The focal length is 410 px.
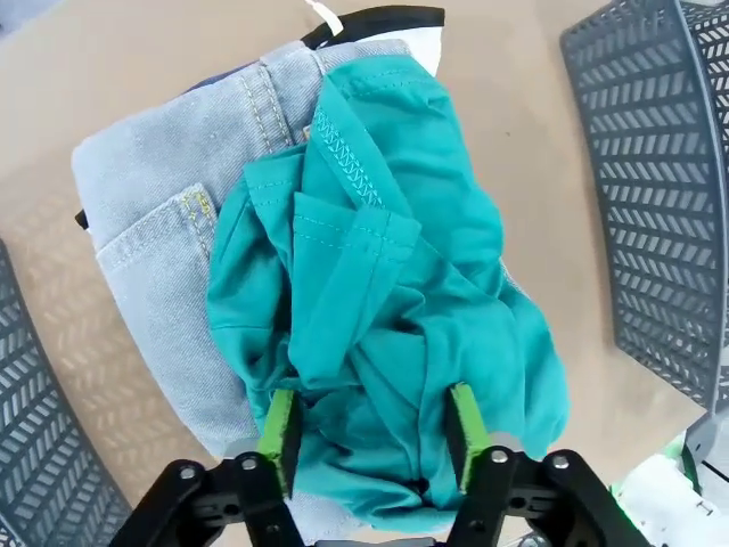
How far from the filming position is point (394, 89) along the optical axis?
0.494 ft

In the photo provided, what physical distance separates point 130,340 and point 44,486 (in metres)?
0.122

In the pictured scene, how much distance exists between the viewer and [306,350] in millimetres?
129

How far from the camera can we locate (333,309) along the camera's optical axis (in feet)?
0.417

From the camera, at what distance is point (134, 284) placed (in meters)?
0.159

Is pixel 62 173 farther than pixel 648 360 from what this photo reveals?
No

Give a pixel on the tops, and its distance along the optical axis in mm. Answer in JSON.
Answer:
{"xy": [387, 296], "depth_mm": 132}

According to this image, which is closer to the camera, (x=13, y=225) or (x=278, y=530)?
(x=278, y=530)

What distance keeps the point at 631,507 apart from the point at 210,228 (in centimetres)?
75.9

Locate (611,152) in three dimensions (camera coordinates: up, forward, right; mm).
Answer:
(88, 249, 177)

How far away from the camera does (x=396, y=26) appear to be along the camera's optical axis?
169mm

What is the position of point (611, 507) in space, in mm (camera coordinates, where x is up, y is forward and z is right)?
(-55, 74, 59)

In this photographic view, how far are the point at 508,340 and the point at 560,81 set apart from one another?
222mm

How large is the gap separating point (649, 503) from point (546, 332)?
627 mm

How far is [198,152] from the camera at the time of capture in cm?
14.9

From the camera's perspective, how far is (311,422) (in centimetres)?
15.0

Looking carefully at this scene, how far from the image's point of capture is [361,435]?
0.145 metres

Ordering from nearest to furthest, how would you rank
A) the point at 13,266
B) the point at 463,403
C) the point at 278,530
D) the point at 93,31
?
the point at 278,530
the point at 463,403
the point at 93,31
the point at 13,266
